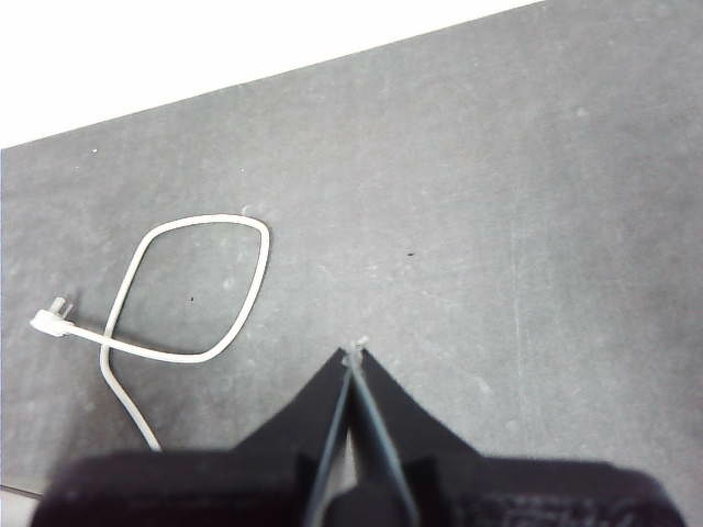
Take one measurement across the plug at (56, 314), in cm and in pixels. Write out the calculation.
Physical span ≈ 3.7 cm
Edge pixels: (45, 331), (65, 303)
Span in the image = √((65 − 45)² + (331 − 303)²) = 34 px
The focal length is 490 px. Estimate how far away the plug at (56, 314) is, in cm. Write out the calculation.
Distance = focal length × physical span ÷ span in the image = 490 × 3.7 ÷ 34 = 53.3 cm
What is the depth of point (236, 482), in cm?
5.3
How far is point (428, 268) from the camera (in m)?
0.453
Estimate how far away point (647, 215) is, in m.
0.424
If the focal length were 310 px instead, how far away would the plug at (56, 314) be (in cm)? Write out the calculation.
Distance = focal length × physical span ÷ span in the image = 310 × 3.7 ÷ 34 = 33.7 cm
